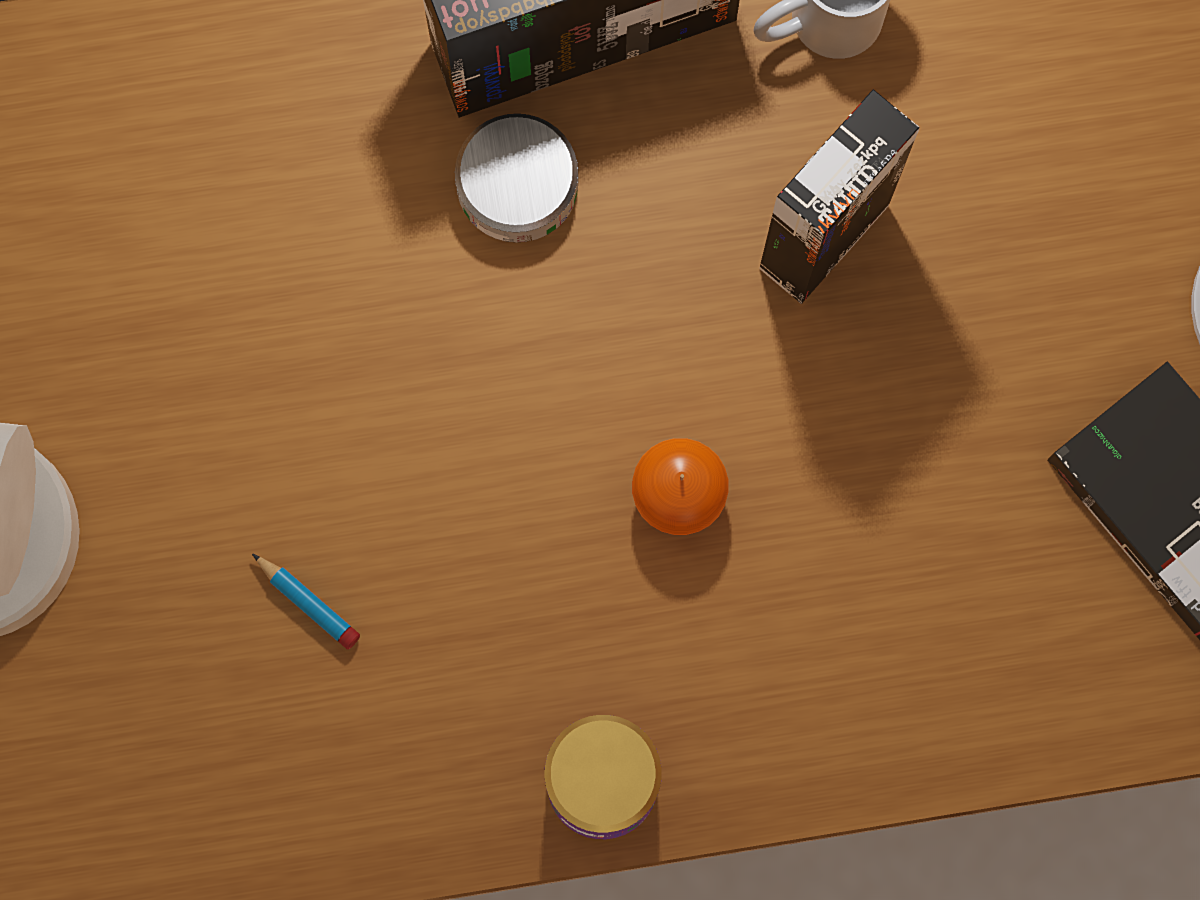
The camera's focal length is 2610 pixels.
How long would a straight line from the mug at [826, 24] to the marker at [309, 603] be?
=> roughly 0.53 m
How long would a straight line from the box at [837, 196] to the can at [602, 776] be?
=> roughly 0.39 m
How long would a straight line from pixel [281, 578] to pixel [1105, 454] be?
=> roughly 0.56 m
How long would a straight line from pixel [1165, 423] to pixel [510, 654] be?
=> roughly 0.47 m
How long would a straight line from pixel [1147, 398] to pixel [133, 665] be?
=> roughly 0.71 m
depth of the can at [602, 776]
=> roughly 1.64 m
Where along the depth axis is pixel [510, 654], counting from the camera?
=> roughly 1.77 m
Guess how far the box at [837, 196] is from the lens.
=> roughly 1.64 m
